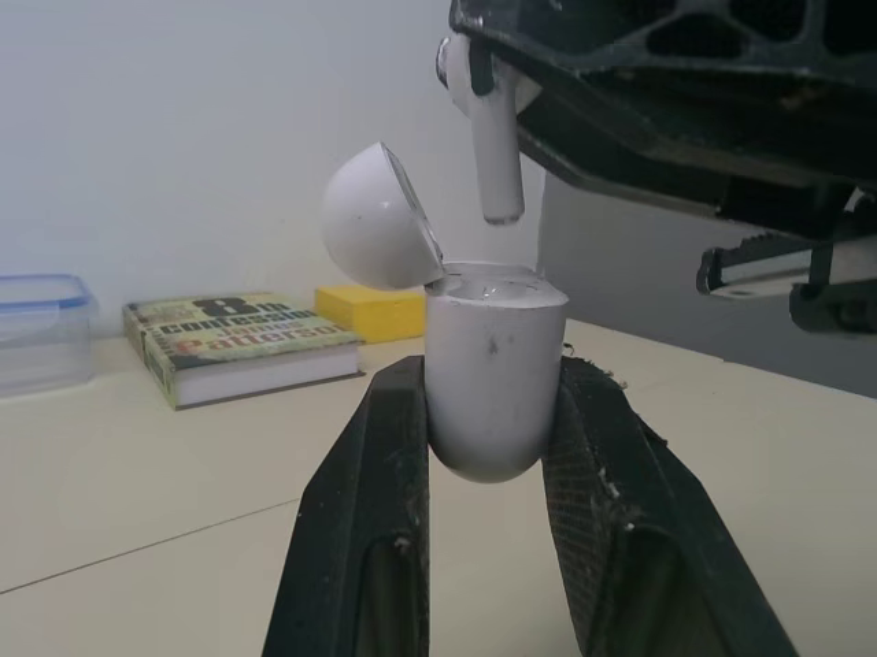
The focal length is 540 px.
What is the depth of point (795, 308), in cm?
10.4
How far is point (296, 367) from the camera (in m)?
0.488
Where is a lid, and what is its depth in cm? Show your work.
Location: (378, 238)
Edge pixels: (344, 164), (402, 288)
Span in the image = √((402 - 344)² + (288 - 164)²) = 137 px
True span ≈ 1.9 cm
Depth = focal length · true span / span in the image = 540 · 1.9 / 137 = 7.5 cm
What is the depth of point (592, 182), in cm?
8.9
